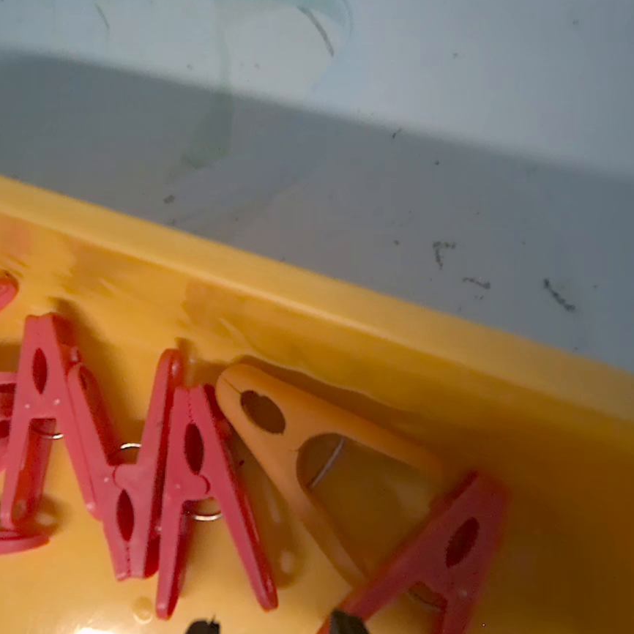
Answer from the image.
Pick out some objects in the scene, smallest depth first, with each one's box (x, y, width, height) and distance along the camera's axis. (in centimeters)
1. red clothespin: [156, 385, 121, 234], 13.1 cm
2. red clothespin: [67, 349, 115, 232], 13.4 cm
3. orange clothespin: [215, 364, 237, 221], 13.4 cm
4. red clothespin: [0, 313, 94, 216], 13.6 cm

